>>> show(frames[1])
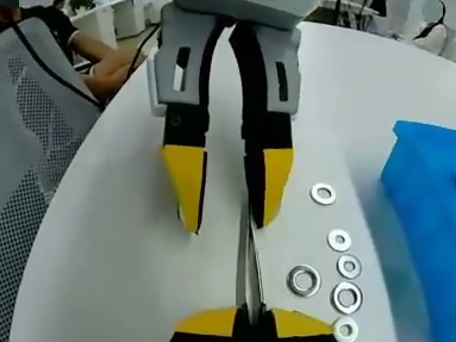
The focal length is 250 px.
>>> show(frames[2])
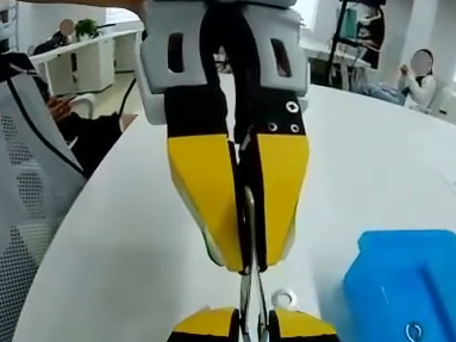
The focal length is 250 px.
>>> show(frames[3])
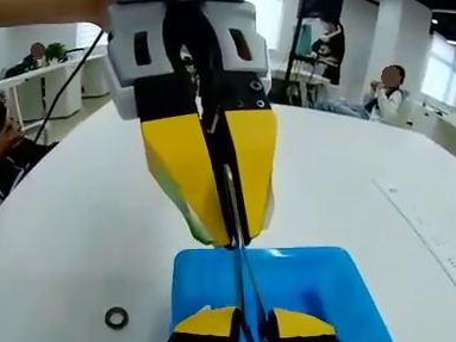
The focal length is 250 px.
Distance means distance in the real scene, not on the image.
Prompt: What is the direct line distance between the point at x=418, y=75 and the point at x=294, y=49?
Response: 327.1 centimetres.

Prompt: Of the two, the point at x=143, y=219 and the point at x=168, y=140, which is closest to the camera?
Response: The point at x=168, y=140.

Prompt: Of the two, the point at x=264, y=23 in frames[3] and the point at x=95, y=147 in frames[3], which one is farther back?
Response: The point at x=264, y=23 in frames[3].

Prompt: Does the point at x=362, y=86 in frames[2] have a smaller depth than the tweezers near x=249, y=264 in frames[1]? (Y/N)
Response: N.

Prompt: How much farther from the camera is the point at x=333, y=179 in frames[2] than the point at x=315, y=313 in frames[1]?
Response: 19.7 centimetres.

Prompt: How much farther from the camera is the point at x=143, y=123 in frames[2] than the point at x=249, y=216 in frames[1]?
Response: 25.1 centimetres.

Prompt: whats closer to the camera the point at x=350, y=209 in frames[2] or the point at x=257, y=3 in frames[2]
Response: The point at x=257, y=3 in frames[2].

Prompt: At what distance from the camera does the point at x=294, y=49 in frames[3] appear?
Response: 171.9 centimetres.

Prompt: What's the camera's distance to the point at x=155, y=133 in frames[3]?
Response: 8.4 centimetres.

